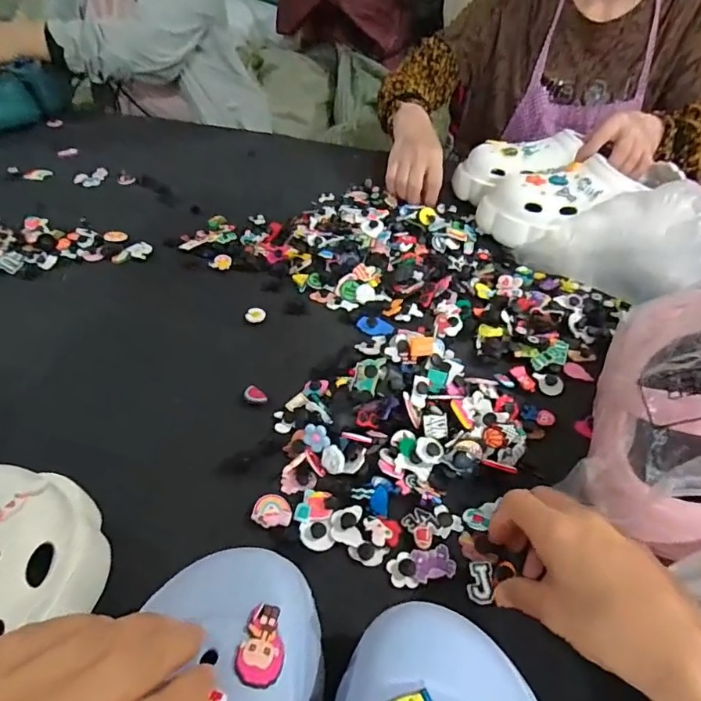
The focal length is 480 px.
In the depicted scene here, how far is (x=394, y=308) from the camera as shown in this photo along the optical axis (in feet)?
1.74

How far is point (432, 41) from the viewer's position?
32.22 inches

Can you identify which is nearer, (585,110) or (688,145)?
(688,145)

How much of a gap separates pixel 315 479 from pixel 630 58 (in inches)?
33.85

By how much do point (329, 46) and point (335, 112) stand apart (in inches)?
10.02

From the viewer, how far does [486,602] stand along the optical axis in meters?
0.32

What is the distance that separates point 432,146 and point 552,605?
22.79 inches

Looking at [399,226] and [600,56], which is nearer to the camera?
[399,226]

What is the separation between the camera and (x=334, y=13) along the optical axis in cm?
193.2

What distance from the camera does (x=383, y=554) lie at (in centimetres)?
33.9

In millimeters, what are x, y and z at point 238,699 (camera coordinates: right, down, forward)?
(-48, 150, 206)

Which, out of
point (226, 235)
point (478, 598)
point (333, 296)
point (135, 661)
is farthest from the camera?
point (226, 235)

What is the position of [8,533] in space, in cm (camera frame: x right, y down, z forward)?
(-19.4, 10.4, 27.2)

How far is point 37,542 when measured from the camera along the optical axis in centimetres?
27.7

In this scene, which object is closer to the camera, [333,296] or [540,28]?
[333,296]

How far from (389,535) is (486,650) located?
117mm

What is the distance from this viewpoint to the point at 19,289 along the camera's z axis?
550 mm

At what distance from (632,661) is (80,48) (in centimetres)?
106.4

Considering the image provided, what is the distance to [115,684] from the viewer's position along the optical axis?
0.17m

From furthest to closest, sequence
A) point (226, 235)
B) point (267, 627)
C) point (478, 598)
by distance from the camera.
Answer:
point (226, 235) > point (478, 598) > point (267, 627)

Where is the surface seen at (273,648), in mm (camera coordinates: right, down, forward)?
(-36, 139, 225)

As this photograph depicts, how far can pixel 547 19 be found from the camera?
80.2 cm

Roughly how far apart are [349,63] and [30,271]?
5.891 feet
